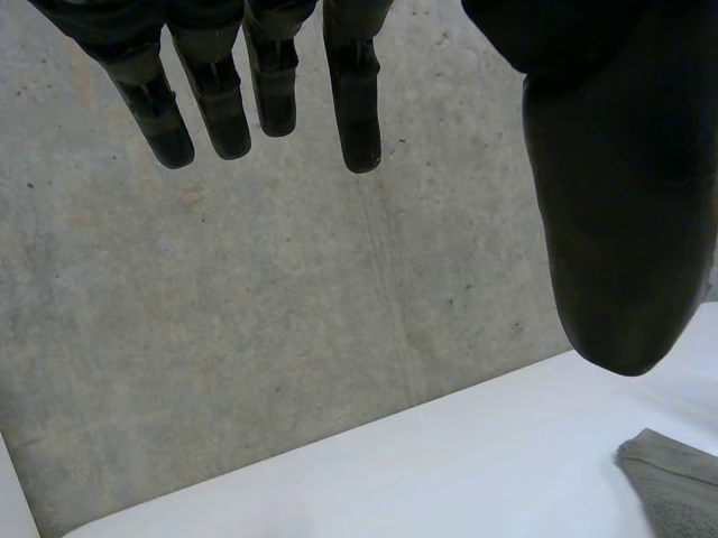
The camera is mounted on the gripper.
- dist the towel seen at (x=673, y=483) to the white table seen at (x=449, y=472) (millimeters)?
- 226 mm
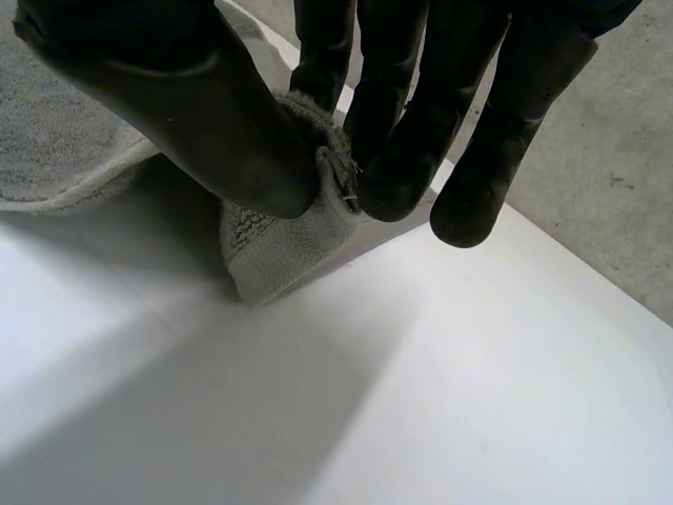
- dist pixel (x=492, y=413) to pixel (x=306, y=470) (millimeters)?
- 123 mm
